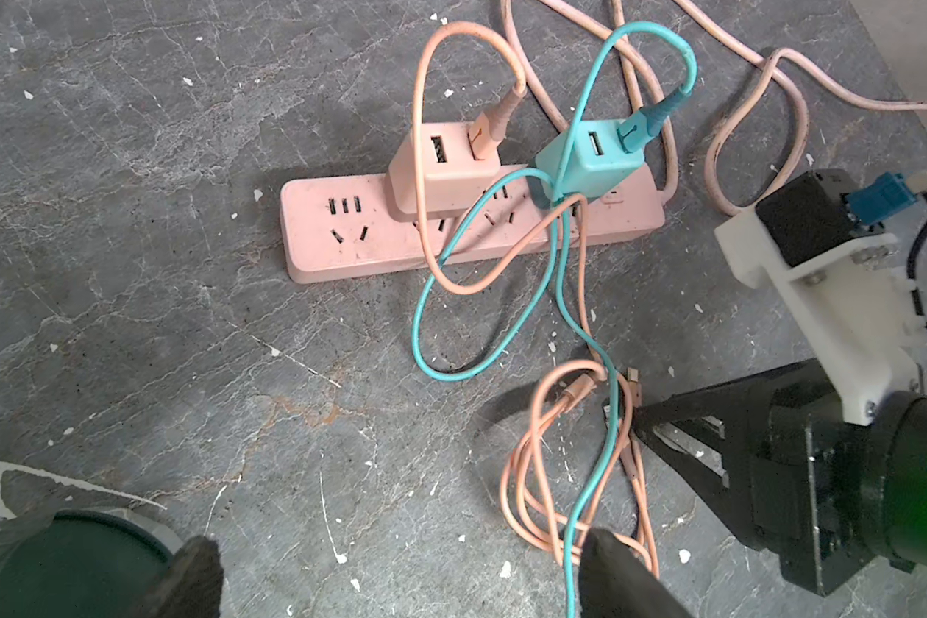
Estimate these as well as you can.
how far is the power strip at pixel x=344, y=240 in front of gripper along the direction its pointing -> 6.3 inches or so.
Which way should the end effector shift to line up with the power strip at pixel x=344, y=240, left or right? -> Left.
